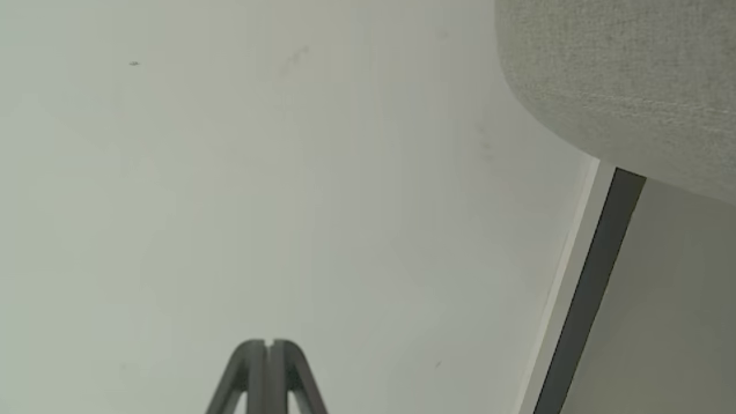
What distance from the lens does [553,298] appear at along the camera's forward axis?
2.474ft

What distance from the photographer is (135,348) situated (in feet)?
2.150

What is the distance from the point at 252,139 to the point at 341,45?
0.432 ft

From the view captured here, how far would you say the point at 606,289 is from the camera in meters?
0.770

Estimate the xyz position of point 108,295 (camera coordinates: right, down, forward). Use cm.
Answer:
(-31.2, 10.0, 63.1)

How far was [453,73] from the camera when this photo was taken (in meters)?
0.659

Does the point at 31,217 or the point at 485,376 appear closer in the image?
the point at 31,217

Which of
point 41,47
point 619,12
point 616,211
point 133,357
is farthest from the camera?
point 616,211

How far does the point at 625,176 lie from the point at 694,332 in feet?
0.642

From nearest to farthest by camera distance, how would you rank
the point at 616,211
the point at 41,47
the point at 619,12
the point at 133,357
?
the point at 619,12
the point at 41,47
the point at 133,357
the point at 616,211

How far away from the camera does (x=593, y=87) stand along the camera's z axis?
305 mm

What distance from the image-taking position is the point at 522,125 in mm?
690

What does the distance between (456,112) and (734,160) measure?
1.437 feet

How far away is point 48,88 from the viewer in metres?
0.569

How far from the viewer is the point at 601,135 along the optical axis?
33.2cm

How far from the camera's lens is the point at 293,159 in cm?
64.1

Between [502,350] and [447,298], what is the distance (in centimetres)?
11.7

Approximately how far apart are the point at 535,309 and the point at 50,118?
2.039 ft

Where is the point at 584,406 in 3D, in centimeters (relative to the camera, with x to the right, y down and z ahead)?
(29.0, 26.7, 77.2)

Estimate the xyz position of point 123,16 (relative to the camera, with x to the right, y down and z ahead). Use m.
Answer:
(-0.245, -0.190, 0.570)

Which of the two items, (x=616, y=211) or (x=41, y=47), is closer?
(x=41, y=47)

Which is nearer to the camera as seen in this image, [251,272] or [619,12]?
[619,12]

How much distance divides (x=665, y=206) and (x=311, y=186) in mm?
404
